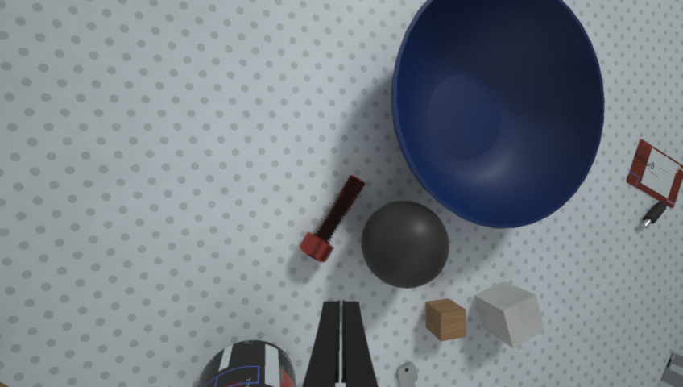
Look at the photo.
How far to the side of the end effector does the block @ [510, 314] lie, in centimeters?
right: 14.5 cm
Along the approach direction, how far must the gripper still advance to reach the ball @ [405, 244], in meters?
around 0.085 m
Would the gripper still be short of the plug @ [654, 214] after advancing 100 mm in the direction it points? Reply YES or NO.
YES
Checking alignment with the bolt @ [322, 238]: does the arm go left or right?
left
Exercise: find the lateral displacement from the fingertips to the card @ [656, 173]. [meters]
right: 0.368 m
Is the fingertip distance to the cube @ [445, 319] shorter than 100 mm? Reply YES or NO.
NO
